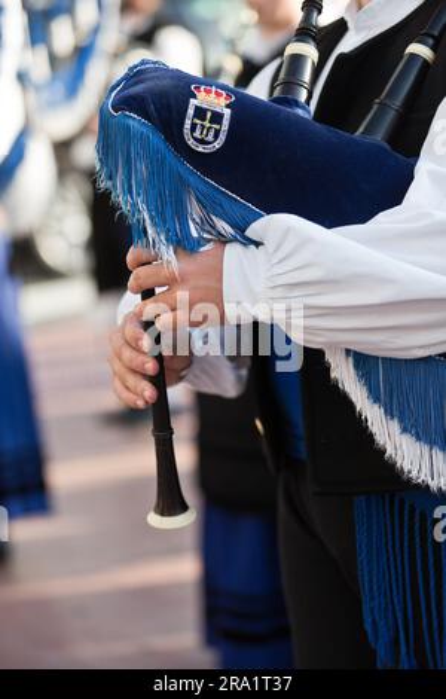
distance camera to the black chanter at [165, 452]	1.56 metres.
